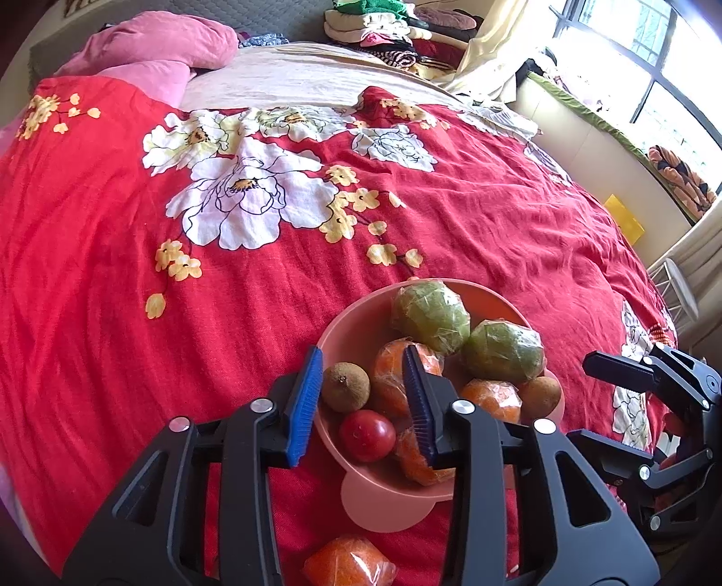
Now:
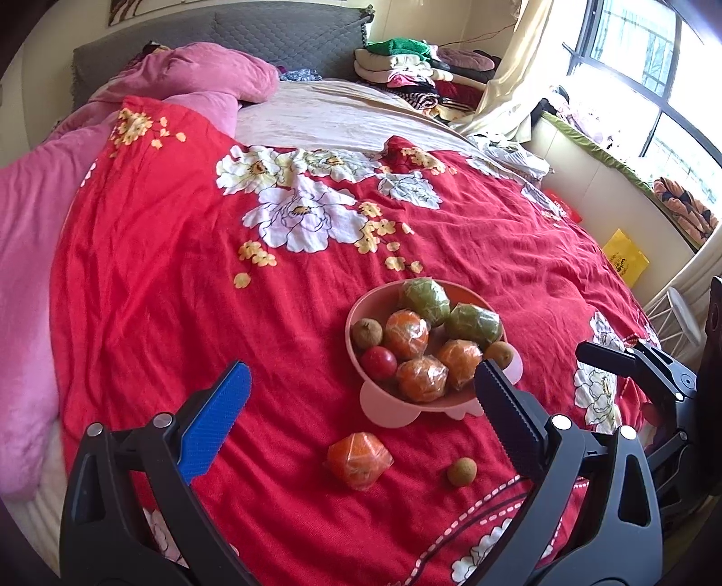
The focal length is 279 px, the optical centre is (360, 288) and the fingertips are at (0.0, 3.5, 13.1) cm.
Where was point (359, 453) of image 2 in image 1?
[349, 582]
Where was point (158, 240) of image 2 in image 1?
[62, 254]
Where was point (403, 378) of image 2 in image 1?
[406, 458]
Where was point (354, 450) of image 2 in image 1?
[340, 578]
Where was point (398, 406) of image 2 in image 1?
[401, 502]
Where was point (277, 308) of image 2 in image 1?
[201, 352]
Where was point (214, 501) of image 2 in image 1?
out of view
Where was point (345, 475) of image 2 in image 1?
out of view
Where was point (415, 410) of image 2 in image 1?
[427, 503]
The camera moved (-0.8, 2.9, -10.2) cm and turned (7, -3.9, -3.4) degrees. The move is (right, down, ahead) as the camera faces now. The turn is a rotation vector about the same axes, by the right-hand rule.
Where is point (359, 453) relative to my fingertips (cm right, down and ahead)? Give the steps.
Match in image 1: (349, 582)
Lens distortion: too large to triangulate
Estimated depth ≈ 15.5 cm
Right of the camera ≈ 0.0 cm
Down from the camera ≈ 10.5 cm
Offset = (right, down, depth) − fingertips = (0.0, 10.5, 15.5) − (0.0, 3.5, 13.1) = (0.0, 7.0, 2.4) cm
If I closed now, would that point be between the fingertips? no
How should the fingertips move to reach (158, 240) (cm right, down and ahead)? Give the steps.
Match in image 1: (62, 254)
Lens distortion: too large to triangulate
Estimated depth ≈ 24.5 cm
Right of the camera ≈ -22.3 cm
Down from the camera ≈ -5.3 cm
Offset = (right, down, depth) − fingertips = (-22.3, -5.3, 24.5) − (0.0, 3.5, 13.1) = (-22.3, -8.8, 11.4) cm
If I closed now, would that point be between the fingertips? no
